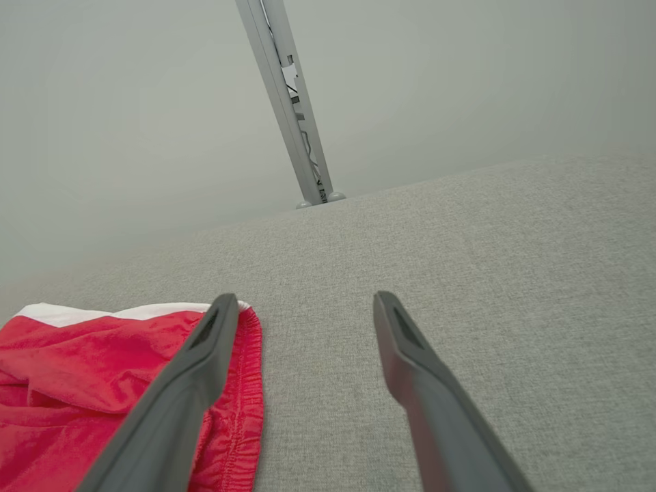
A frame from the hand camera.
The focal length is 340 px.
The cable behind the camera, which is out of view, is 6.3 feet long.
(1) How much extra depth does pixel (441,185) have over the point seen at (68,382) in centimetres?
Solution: 19.4 centimetres.
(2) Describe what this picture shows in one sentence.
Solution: Two dark grey gripper fingers reach over a grey textured surface with a crumpled red and white piece of fabric at the left and a metal post standing at the back.
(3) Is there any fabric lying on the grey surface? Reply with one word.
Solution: Yes
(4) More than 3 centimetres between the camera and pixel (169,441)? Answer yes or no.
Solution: Yes.
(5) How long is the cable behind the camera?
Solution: The cable behind the camera is 6.3 feet long.
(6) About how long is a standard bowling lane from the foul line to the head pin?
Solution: About 60 feet
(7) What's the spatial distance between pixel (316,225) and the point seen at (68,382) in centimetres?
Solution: I get 25.9 centimetres.
